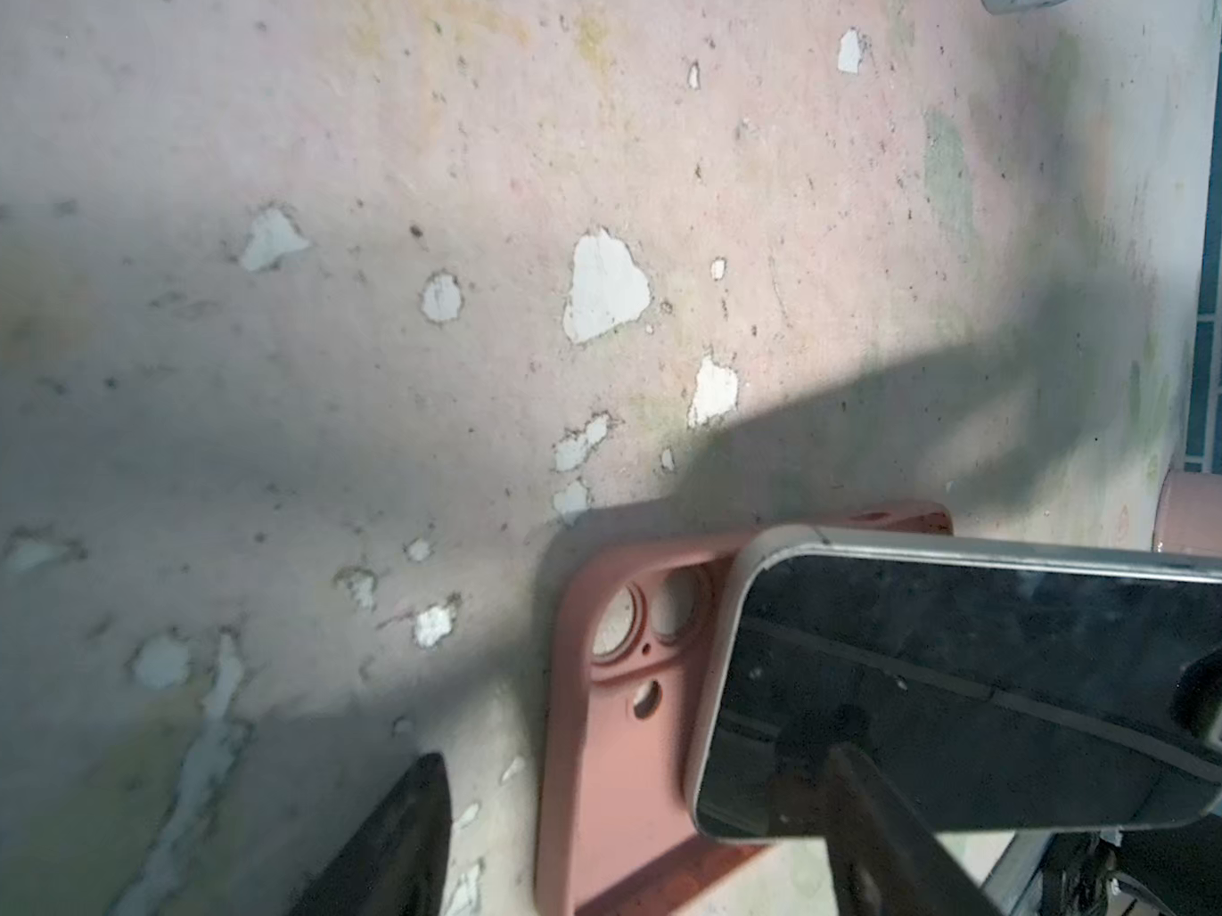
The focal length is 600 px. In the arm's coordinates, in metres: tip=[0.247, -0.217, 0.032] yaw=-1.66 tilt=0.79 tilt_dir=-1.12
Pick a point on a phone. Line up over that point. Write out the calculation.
Phone: pixel (993, 661)
Going straight down, the gripper lands at: (571, 734)
Gap right in the picture ≈ 0.074 m
Gap up in the picture ≈ 0.005 m
Picture right, in the arm's axes = (cos(yaw), sin(yaw)) = (cos(-1.66), sin(-1.66)) = (-0.089, -0.996)
Picture up, in the arm's axes = (-sin(yaw), cos(yaw)) = (0.996, -0.089)
Move = gap right × picture right + gap up × picture up = 0.074 × (-0.089, -0.996) + 0.005 × (0.996, -0.089) = (-0.002, -0.074) m
Target = tip + move = (0.247, -0.217) + (-0.002, -0.074) = (0.245, -0.291) m
Length of the move = √((-0.002)² + (-0.074)²) = 0.074 m
Already lined up (within 0.02 m)? 0.074 ≥ 0.02, so no
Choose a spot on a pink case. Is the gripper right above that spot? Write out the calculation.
Pink case: pixel (625, 854)
Going straight down, the gripper lands at: (571, 734)
Gap right in the picture ≈ 0.018 m
Gap up in the picture ≈ -0.035 m
Picture right, in the arm's axes = (cos(yaw), sin(yaw)) = (cos(-1.66), sin(-1.66)) = (-0.089, -0.996)
Picture up, in the arm's axes = (-sin(yaw), cos(yaw)) = (0.996, -0.089)
Move = gap right × picture right + gap up × picture up = 0.018 × (-0.089, -0.996) + (-0.035) × (0.996, -0.089) = (-0.036, -0.015) m
Target = tip + move = (0.247, -0.217) + (-0.036, -0.015) = (0.211, -0.232) m
Length of the move = √((-0.036)² + (-0.015)²) = 0.039 m
Lined up (within 0.02 m)? 0.039 ≥ 0.02, so no
